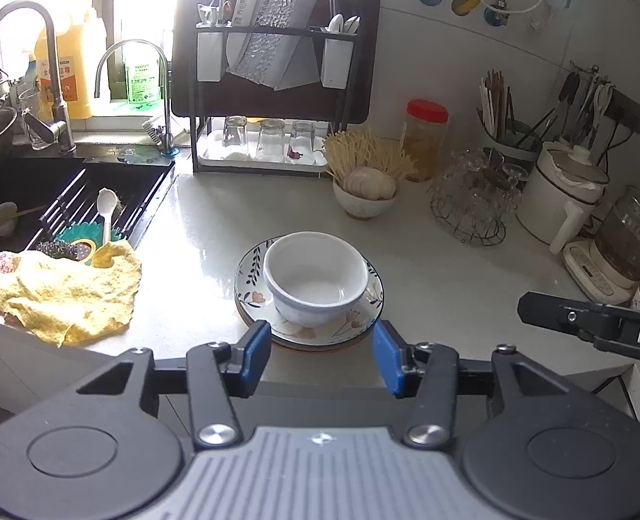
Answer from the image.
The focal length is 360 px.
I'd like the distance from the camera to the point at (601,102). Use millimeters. The depth is 577 mm.
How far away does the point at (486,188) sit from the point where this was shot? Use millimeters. Estimated at 574 mm.
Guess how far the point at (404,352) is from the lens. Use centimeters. 10.6 cm from the camera.
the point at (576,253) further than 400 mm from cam yep
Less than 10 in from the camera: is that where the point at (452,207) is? nope
